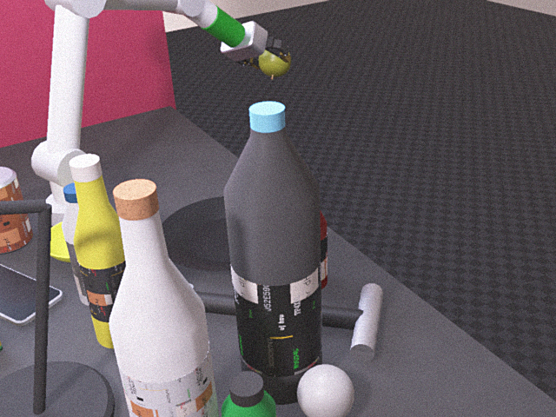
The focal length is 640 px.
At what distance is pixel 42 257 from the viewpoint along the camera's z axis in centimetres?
58.0

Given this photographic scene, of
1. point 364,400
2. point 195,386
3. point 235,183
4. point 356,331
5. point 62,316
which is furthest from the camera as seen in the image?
point 62,316

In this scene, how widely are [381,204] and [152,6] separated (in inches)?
75.74

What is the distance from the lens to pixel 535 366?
76.85 inches

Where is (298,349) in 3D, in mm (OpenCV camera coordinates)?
(20, 139, 637)

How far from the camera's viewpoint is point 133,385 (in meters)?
0.509

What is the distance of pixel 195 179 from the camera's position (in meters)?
1.113

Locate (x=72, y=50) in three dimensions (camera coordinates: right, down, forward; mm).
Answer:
(-290, -223, 908)

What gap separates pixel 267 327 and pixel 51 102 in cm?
52.1

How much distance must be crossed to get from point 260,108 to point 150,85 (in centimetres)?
88.3

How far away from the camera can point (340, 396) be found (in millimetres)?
618

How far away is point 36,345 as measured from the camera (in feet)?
2.025

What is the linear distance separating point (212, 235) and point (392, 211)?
1905mm

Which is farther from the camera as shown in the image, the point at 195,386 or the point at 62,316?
the point at 62,316

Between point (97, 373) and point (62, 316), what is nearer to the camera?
point (97, 373)

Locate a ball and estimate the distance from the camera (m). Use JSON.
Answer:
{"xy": [325, 392], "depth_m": 0.616}

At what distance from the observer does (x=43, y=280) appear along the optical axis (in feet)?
1.935

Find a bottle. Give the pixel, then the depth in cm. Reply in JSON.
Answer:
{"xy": [275, 255], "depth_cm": 57.4}

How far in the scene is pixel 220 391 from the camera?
0.690 metres
